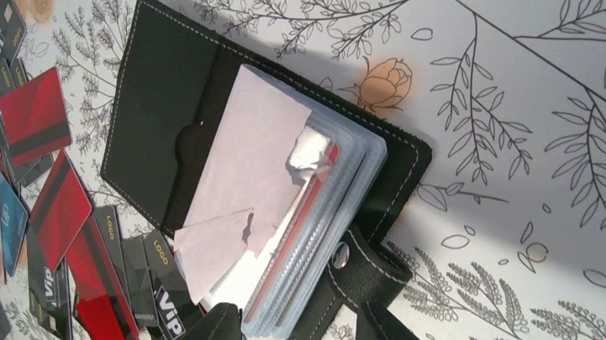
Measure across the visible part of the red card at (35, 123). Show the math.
Physical size ≈ 5.3 cm
Opposite edges: (27, 83), (42, 155)
Apparent size = √((42 − 27)² + (155 − 83)²) = 74 px
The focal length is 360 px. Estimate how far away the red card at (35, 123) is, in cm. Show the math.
Depth = focal length × physical size / apparent size = 360 × 5.3 / 74 = 25.8 cm
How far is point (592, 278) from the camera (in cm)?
10.4
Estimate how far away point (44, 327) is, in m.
0.30
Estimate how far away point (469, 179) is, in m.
0.12
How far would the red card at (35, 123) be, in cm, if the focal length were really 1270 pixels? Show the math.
Depth = focal length × physical size / apparent size = 1270 × 5.3 / 74 = 91.0 cm
